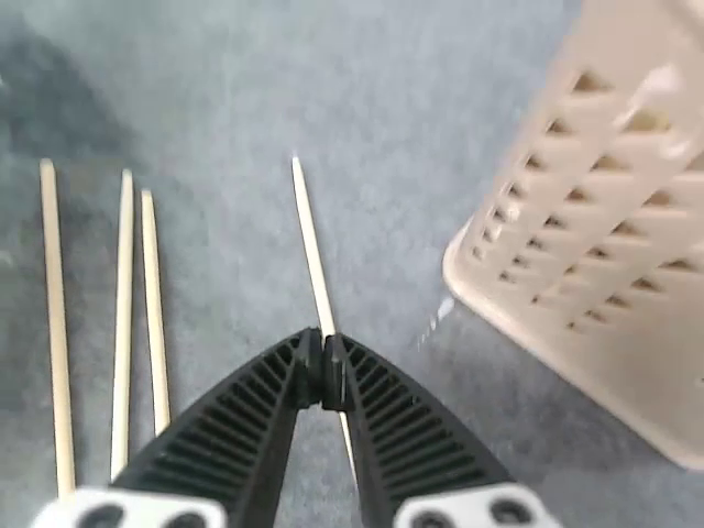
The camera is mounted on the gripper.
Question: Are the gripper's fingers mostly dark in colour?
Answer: Yes, the gripper's fingers are mostly black.

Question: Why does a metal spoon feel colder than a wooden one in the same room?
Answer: Metal conducts heat away from your hand faster than wood does, so it feels colder even at the same temperature.

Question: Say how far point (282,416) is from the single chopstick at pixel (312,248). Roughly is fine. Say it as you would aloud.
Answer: Fourteen centimetres

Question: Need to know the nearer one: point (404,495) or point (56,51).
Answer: Point (404,495)

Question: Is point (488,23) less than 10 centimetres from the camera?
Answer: Nope

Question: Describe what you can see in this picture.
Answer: Four thin, pale wooden sticks lie on a grey surface, three on the left and one near the middle. A black ribbed gripper reaches in from the bottom with its tips over the middle stick. Part of a pale pinkish-beige plastic container with holes is visible on the right.

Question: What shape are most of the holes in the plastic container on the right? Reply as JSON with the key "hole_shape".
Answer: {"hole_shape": "triangular"}

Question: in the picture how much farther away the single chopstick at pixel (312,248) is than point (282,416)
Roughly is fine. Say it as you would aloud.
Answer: Thirteen centimetres

